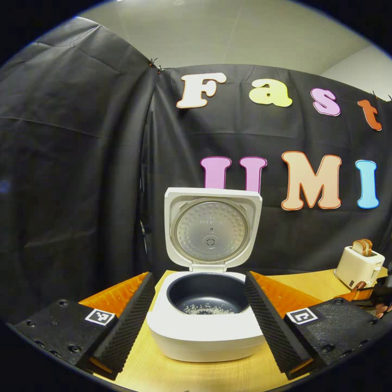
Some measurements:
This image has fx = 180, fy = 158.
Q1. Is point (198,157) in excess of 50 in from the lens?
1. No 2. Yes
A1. 1.

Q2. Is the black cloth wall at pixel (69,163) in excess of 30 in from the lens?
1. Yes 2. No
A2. 2.

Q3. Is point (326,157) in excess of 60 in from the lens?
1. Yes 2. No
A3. 2.

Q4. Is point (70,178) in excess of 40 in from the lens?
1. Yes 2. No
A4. 2.

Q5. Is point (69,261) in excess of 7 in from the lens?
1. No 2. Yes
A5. 2.

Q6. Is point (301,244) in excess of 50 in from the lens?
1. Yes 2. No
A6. 2.

